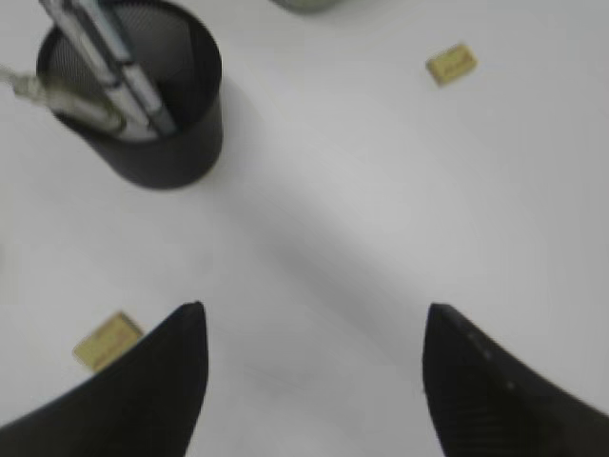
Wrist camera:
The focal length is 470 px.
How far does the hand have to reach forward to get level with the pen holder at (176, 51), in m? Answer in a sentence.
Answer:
Counting only the direction the gripper points, the pen holder at (176, 51) is ahead of the jaw tips by 0.153 m.
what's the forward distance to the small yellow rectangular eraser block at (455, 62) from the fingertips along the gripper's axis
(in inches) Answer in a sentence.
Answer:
The remaining forward travel before the fingers are even with the small yellow rectangular eraser block at (455, 62) is 9.9 in.
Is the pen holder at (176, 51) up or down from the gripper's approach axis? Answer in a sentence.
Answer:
For pointing at the pen holder at (176, 51), the required vertical shift in the gripper frame is up.
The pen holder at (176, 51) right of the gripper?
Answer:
No
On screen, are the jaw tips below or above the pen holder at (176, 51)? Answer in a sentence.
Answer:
In the 2D image, the jaw tips are below the pen holder at (176, 51).
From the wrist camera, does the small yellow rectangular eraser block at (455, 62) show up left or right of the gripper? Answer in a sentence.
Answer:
The small yellow rectangular eraser block at (455, 62) lies to the gripper's right.
